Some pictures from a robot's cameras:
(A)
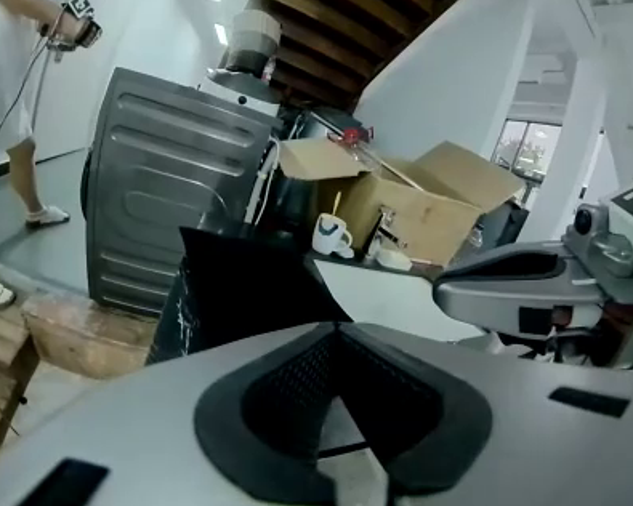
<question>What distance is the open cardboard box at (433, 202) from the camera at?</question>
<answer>749 mm</answer>
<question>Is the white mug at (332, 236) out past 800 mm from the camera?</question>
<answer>no</answer>
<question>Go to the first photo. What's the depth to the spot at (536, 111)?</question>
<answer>3872 mm</answer>
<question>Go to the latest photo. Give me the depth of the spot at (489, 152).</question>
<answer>1001 mm</answer>
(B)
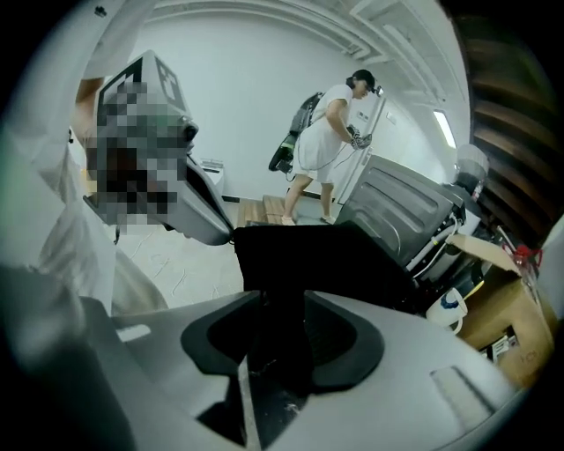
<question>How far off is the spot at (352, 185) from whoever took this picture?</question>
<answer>2189 mm</answer>
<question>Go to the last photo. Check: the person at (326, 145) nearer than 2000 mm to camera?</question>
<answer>yes</answer>
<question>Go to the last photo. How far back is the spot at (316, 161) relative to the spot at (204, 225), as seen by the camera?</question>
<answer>934 mm</answer>
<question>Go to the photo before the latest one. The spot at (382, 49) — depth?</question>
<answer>1543 mm</answer>
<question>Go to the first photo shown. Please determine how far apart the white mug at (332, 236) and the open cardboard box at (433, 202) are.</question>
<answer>395 mm</answer>
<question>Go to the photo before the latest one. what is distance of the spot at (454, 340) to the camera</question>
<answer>476 mm</answer>
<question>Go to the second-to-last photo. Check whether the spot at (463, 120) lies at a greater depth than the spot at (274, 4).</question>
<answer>no</answer>
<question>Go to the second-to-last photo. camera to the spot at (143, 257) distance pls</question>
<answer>750 mm</answer>
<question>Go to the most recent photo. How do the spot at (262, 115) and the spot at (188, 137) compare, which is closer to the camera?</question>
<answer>the spot at (188, 137)</answer>
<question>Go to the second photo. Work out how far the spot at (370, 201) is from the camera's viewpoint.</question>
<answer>629 mm</answer>
